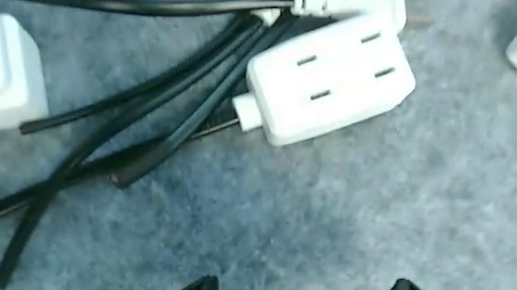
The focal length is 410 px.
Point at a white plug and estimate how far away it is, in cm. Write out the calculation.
Position in the image: (339, 74)
Opposite edges: (237, 111), (403, 52)
Apparent size = √((403 − 237)² + (111 − 52)²) = 176 px
Actual size ≈ 5.7 cm
Distance from the camera = focal length × actual size / apparent size = 410 × 5.7 / 176 = 13.3 cm
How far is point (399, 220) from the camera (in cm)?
15.1
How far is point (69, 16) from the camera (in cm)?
14.6
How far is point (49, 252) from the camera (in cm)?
13.7
